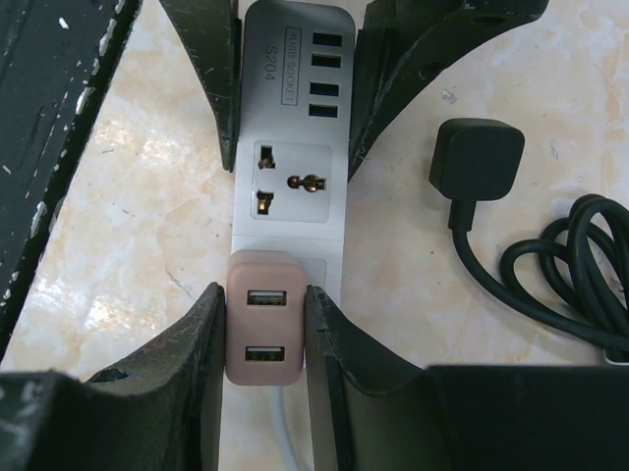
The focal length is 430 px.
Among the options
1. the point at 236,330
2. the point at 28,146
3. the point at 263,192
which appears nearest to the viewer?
the point at 236,330

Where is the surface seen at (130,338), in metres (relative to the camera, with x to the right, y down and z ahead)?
(-0.094, 0.052, 0.209)

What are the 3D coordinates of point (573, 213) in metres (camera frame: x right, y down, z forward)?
(0.124, -0.011, 0.212)

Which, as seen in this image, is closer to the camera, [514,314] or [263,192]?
[263,192]

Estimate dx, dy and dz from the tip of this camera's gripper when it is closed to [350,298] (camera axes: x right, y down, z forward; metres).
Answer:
(0.034, 0.012, 0.076)

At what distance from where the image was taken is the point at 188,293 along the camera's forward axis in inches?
8.38

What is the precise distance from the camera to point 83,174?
206 mm

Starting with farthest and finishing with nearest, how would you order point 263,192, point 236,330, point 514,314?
1. point 514,314
2. point 263,192
3. point 236,330

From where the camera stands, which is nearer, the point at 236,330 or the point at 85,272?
the point at 236,330

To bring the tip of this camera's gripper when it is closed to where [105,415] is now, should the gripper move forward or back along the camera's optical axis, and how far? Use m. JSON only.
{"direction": "back", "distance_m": 0.107}

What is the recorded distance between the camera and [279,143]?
0.18 metres

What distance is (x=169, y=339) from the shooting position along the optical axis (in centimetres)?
9.5

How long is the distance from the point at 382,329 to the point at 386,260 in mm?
36

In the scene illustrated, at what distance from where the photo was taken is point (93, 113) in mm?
206

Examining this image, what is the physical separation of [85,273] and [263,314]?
124 millimetres

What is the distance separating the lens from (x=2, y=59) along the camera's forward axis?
0.20 m

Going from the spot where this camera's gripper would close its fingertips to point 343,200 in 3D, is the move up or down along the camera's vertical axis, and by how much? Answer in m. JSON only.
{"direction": "up", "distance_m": 0.037}

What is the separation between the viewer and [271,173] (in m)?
0.18

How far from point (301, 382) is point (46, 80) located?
0.20 meters

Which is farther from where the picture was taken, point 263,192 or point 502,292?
point 502,292

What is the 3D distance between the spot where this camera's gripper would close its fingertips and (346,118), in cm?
8.7

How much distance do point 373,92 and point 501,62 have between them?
0.11m

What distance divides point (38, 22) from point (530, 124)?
25.9 cm

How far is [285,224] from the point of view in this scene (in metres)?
0.18

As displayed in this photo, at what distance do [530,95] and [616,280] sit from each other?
0.11m

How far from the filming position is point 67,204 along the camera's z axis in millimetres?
205

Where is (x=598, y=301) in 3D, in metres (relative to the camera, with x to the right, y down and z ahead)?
(0.137, 0.032, 0.215)
